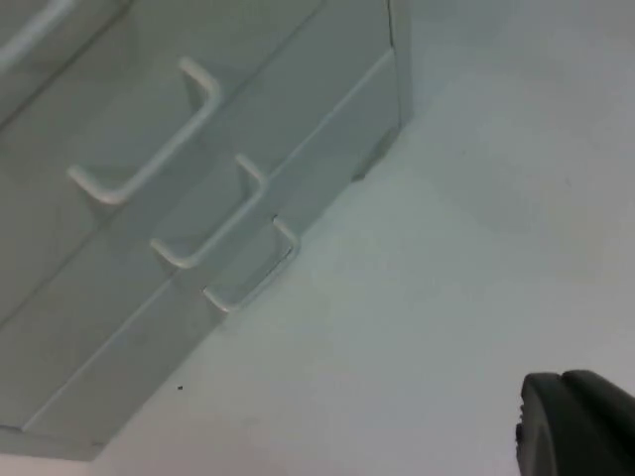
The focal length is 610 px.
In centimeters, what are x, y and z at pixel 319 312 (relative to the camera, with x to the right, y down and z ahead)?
(-0.1, 4.6, 43.3)

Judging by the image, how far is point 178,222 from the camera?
1.075ft

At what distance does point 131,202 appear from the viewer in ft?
0.951

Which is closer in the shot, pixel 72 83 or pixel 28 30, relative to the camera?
pixel 28 30

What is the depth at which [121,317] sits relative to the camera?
1.123ft

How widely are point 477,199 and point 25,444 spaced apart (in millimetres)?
331

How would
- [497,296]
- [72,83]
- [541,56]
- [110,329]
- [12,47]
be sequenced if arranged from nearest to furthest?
[12,47] → [72,83] → [110,329] → [497,296] → [541,56]

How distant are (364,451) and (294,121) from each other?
0.701 ft

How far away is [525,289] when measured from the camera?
41.4 centimetres

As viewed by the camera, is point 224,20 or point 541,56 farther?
point 541,56

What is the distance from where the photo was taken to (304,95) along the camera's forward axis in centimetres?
35.0

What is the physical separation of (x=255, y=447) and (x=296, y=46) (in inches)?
9.99

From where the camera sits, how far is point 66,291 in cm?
29.2

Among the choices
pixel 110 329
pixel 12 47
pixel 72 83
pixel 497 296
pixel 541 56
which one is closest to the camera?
pixel 12 47

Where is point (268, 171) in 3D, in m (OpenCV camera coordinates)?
(-0.032, -0.047, 0.370)

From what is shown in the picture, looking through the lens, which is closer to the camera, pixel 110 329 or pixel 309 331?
pixel 110 329

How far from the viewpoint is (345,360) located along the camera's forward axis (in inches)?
16.44

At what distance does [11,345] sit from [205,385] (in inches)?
6.50

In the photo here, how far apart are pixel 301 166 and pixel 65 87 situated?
190mm

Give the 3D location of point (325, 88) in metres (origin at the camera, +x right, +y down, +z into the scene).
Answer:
(0.003, -0.096, 0.363)

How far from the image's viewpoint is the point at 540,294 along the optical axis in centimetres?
41.1

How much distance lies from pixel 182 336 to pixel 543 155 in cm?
28.7

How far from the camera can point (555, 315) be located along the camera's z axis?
40.4cm
